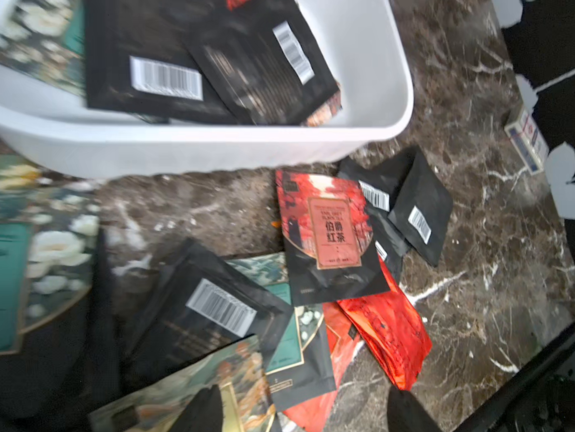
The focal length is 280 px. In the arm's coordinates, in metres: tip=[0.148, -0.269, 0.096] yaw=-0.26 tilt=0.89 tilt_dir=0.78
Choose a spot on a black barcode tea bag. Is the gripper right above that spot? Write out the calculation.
Black barcode tea bag: at (253, 47)
Where the gripper would land: (241, 373)
Gap right in the image ≈ -0.008 m, ignoring height (the point only appears right of the landing spot because of the viewpoint)
Gap up in the image ≈ 0.191 m
Image right, in the arm's axes = (cos(yaw), sin(yaw)) = (cos(-0.26), sin(-0.26)) = (0.966, -0.257)
Image up, in the arm's axes = (-sin(yaw), cos(yaw)) = (0.257, 0.966)
Move = gap right × image right + gap up × image up = -0.008 × (0.966, -0.257) + 0.191 × (0.257, 0.966) = (0.041, 0.187) m
New position = tip + move = (0.148, -0.269) + (0.041, 0.187) = (0.189, -0.082) m
Distance to move = √(0.041² + 0.187²) = 0.191 m
Lined up (within 0.02 m)? 0.191 ≥ 0.02, so no
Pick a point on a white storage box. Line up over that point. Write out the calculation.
White storage box: at (86, 143)
Where the gripper would land: (241, 373)
Gap right in the image ≈ -0.076 m
Gap up in the image ≈ 0.080 m
Image right, in the arm's axes = (cos(yaw), sin(yaw)) = (cos(-0.26), sin(-0.26)) = (0.966, -0.257)
Image up, in the arm's axes = (-sin(yaw), cos(yaw)) = (0.257, 0.966)
Move = gap right × image right + gap up × image up = -0.076 × (0.966, -0.257) + 0.080 × (0.257, 0.966) = (-0.053, 0.097) m
New position = tip + move = (0.148, -0.269) + (-0.053, 0.097) = (0.095, -0.172) m
Distance to move = √((-0.053)² + 0.097²) = 0.111 m
Already lined up (within 0.02 m)? 0.111 ≥ 0.02, so no
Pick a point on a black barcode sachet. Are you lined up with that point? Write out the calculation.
Black barcode sachet: at (211, 301)
Where the gripper would land: (241, 373)
Gap right in the image ≈ -0.020 m
Gap up in the image ≈ 0.035 m
Image right, in the arm's axes = (cos(yaw), sin(yaw)) = (cos(-0.26), sin(-0.26)) = (0.966, -0.257)
Image up, in the arm's axes = (-sin(yaw), cos(yaw)) = (0.257, 0.966)
Move = gap right × image right + gap up × image up = -0.020 × (0.966, -0.257) + 0.035 × (0.257, 0.966) = (-0.010, 0.039) m
New position = tip + move = (0.148, -0.269) + (-0.010, 0.039) = (0.138, -0.230) m
Distance to move = √((-0.010)² + 0.039²) = 0.040 m
Lined up (within 0.02 m)? 0.040 ≥ 0.02, so no
